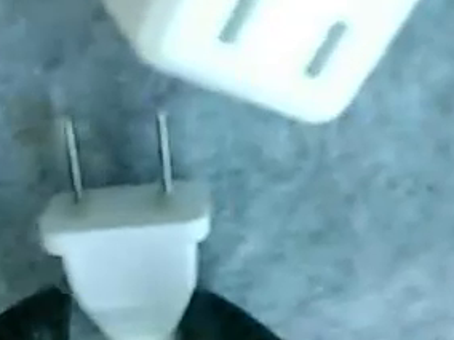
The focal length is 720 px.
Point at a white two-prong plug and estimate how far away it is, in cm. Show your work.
Position in the image: (127, 238)
Edges: (52, 254), (196, 278)
Size in the image = sqrt((196 - 52)^2 + (278 - 254)^2) = 146 px
Physical size: about 2.2 cm
Distance = focal length * physical size / size in the image = 720 * 2.2 / 146 = 10.8 cm
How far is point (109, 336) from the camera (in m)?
0.110
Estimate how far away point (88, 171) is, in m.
0.108
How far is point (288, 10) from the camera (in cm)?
8.5
